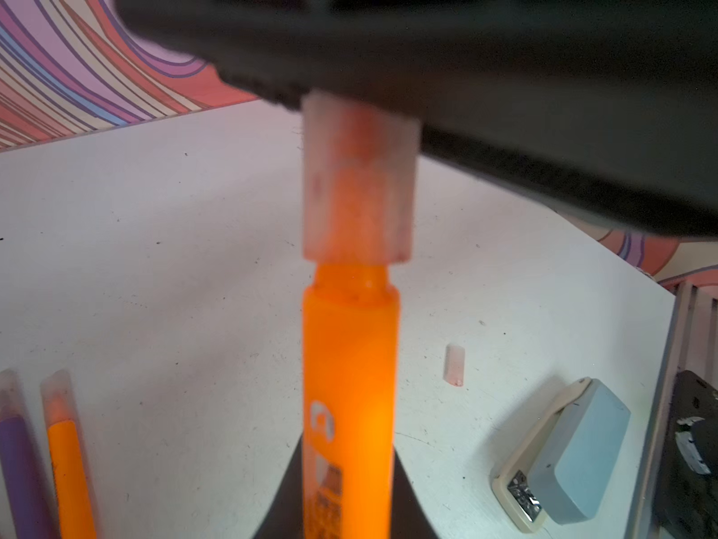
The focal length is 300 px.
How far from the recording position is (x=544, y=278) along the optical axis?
0.44 meters

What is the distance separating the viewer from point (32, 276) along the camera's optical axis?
268 millimetres

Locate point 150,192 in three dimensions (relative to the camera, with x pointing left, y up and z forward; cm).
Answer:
(26.0, 9.0, 35.9)

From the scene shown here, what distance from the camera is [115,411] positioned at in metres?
0.23

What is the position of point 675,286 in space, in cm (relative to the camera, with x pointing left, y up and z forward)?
(-52.7, -2.7, 53.5)

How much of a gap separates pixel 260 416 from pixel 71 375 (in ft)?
0.51

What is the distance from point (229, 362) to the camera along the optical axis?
0.27 m

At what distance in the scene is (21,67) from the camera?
0.34 metres

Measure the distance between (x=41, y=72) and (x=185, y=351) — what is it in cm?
39.6

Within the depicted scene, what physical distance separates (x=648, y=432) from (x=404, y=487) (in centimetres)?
41.2

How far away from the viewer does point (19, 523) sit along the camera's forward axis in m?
0.17

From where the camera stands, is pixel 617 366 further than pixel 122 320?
Yes

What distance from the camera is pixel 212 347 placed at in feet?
0.90

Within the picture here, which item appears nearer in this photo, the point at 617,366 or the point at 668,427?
the point at 668,427

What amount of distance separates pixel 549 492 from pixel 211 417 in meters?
0.26

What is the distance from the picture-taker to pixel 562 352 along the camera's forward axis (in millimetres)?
372

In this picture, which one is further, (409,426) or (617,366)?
(617,366)

